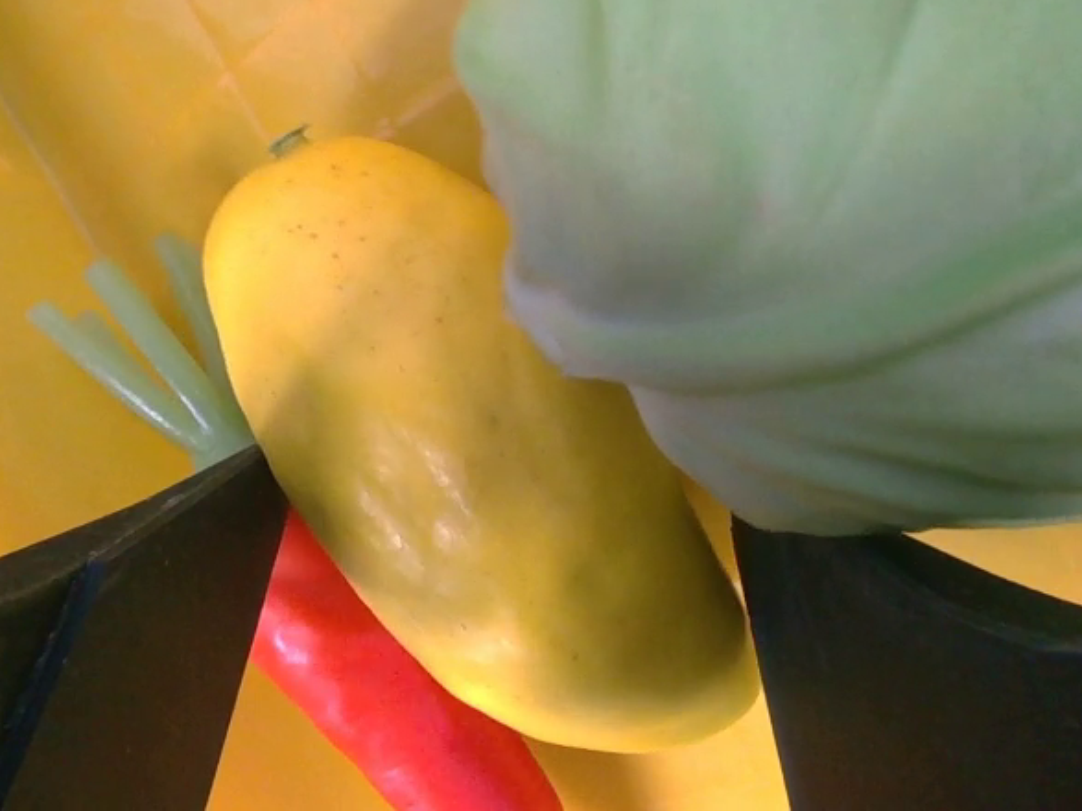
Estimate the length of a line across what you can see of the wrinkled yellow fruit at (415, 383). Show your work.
True size ≈ 11.2 cm
Edge pixels: (268, 166), (662, 746)
Apparent size = √((662 − 268)² + (746 − 166)²) = 701 px
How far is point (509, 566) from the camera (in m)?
0.117
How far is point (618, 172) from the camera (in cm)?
8.4
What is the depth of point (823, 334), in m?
0.081
